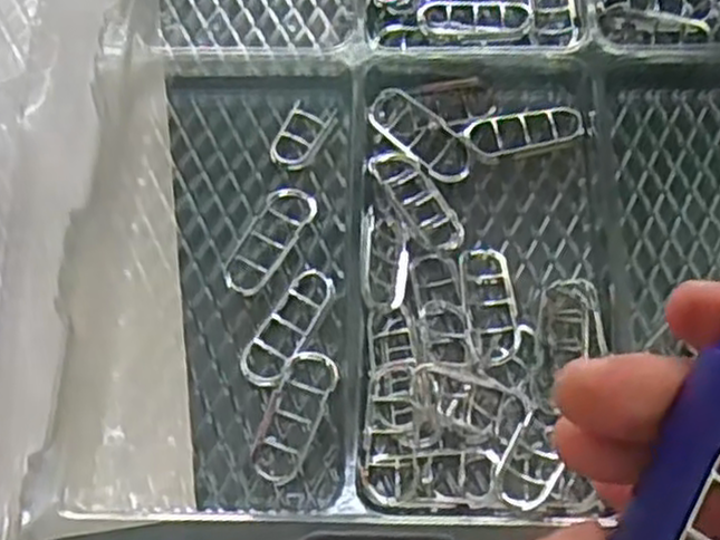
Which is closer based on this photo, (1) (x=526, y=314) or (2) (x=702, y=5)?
(1) (x=526, y=314)

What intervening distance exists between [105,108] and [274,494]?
187mm

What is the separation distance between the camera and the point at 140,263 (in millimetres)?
362

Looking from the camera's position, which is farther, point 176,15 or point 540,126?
point 176,15

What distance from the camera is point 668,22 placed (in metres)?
0.39

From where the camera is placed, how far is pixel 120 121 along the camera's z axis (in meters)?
0.38

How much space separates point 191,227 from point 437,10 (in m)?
0.15

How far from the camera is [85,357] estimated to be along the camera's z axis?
0.34 m

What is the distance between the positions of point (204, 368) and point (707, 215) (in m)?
0.22

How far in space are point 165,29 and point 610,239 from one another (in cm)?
23.3

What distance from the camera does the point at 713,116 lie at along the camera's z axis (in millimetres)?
376

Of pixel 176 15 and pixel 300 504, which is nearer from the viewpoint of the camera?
pixel 300 504

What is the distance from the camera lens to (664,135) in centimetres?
37.6

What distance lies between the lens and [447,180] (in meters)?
0.37

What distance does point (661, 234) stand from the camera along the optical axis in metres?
0.36

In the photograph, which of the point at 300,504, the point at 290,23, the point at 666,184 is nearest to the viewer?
the point at 300,504

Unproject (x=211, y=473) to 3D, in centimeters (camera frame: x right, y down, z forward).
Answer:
(-5.8, 7.9, 32.6)

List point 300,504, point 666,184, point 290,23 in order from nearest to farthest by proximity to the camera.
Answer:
point 300,504 → point 666,184 → point 290,23

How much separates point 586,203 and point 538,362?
0.256 ft

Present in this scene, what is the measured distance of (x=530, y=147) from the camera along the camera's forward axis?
1.218 ft

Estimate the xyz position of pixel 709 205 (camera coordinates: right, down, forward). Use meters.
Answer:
(0.152, -0.028, 0.361)

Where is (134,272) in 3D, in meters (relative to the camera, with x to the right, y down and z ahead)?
(-0.097, 0.001, 0.360)

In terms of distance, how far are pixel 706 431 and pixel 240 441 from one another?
20.0 centimetres
